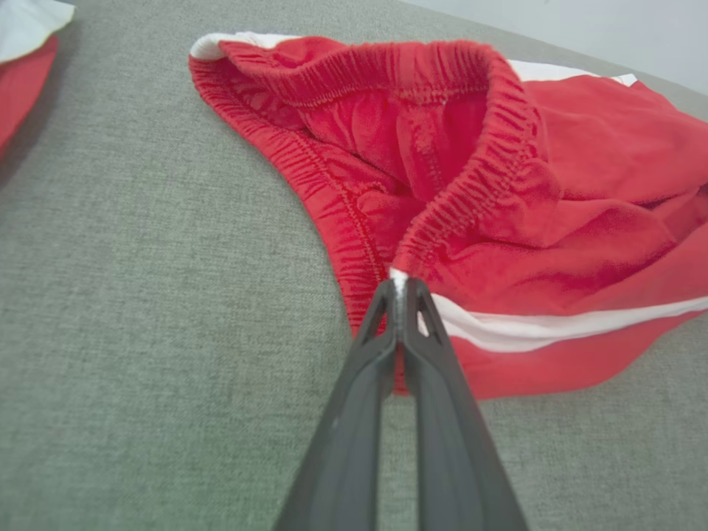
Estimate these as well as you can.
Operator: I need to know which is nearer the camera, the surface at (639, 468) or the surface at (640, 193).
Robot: the surface at (639, 468)
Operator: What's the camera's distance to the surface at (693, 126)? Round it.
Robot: 0.19 metres
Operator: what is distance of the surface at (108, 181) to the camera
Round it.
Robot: 0.15 metres
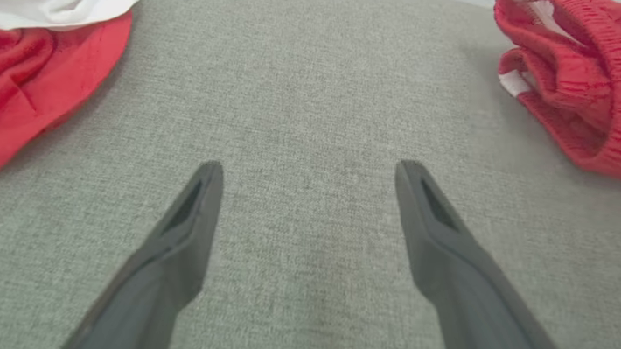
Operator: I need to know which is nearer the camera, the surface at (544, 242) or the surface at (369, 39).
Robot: the surface at (544, 242)
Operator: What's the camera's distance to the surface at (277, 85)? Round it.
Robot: 0.22 metres
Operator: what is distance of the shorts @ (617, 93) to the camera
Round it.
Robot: 0.20 metres
